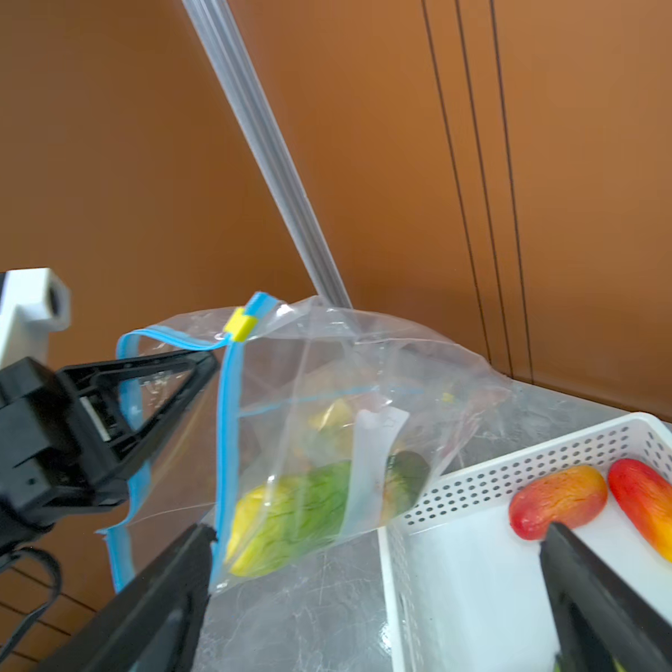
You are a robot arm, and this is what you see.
(1) To centre the mango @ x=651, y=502 in the photo, should the mango be slid left or right, as seen from the camera?
Solution: left
(2) If the gripper swept sideways toward the mango, which of its sides, right or left, would the gripper reach last, as seen from the camera?
Solution: right
(3) If this photo were mirrored left to right, would the part of the white perforated basket @ x=464, y=584 end up on the right half?
Solution: no
